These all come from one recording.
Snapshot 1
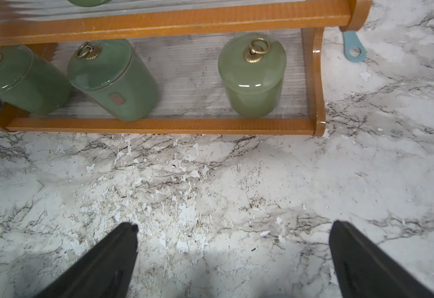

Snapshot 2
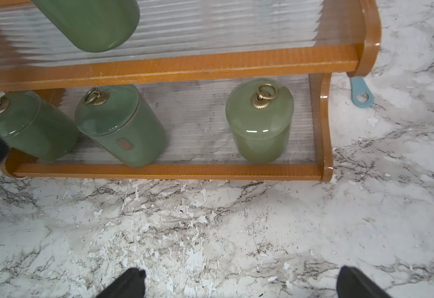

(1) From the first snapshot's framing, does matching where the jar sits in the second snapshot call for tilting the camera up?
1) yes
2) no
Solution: 1)
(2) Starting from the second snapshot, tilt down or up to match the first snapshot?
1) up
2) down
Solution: 2)
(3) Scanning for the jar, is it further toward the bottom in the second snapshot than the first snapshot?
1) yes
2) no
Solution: 1)
